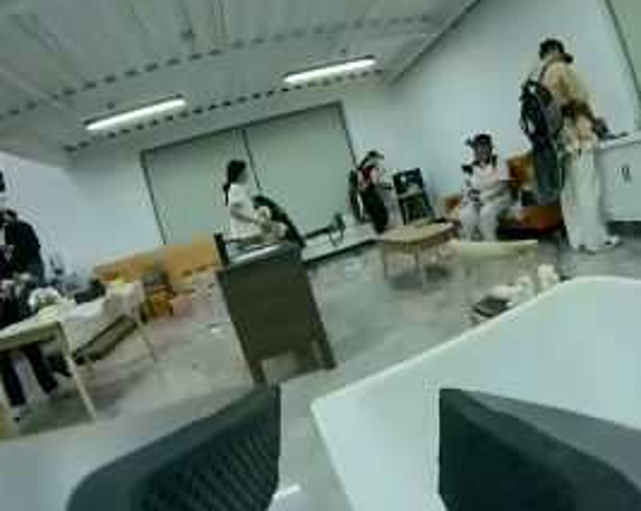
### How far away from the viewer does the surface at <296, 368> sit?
7.4 feet

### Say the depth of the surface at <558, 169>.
7.7 feet

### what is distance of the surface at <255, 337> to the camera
6.5 feet

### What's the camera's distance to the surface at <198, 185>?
16.3 feet

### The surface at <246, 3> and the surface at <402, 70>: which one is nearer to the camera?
the surface at <246, 3>

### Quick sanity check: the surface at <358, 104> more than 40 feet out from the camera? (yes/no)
no

